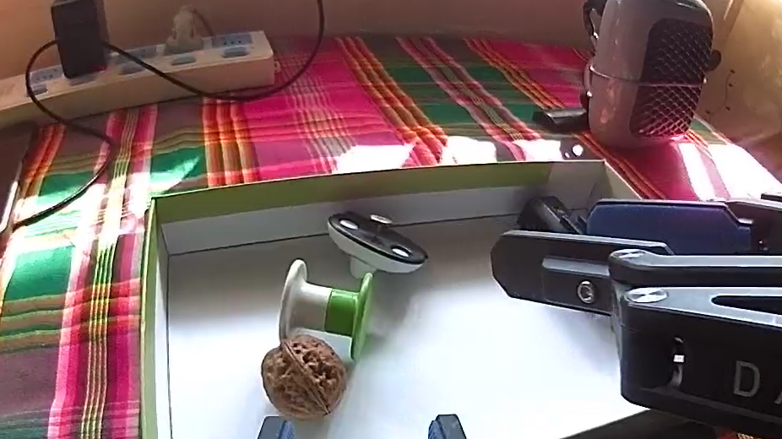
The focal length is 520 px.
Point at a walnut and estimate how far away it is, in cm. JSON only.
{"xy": [305, 378], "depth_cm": 17.1}
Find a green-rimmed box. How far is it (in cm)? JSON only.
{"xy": [529, 374], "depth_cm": 20.6}
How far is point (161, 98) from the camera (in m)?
0.362
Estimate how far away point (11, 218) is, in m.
0.245
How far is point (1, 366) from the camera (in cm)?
19.1
